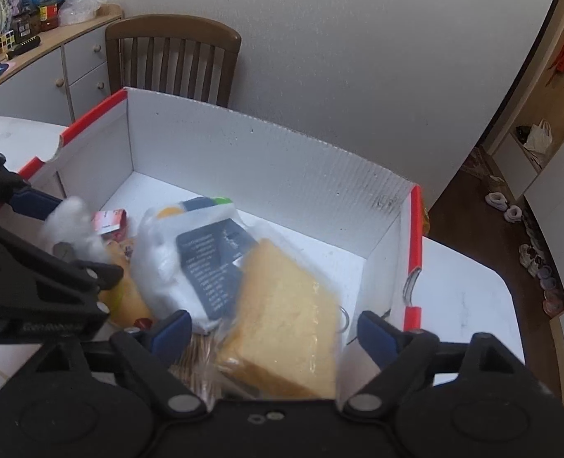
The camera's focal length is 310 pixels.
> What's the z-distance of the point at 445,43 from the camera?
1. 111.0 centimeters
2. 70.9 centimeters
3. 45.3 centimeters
2
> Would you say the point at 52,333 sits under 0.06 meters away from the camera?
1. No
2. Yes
1
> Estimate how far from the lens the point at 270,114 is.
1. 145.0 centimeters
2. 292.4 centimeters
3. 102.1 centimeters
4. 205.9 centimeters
3
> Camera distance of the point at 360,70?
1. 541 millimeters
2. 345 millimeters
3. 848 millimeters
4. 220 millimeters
3
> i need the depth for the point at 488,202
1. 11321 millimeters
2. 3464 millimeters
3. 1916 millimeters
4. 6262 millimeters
3
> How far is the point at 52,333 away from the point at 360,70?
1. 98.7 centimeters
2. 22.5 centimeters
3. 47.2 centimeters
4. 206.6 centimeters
1
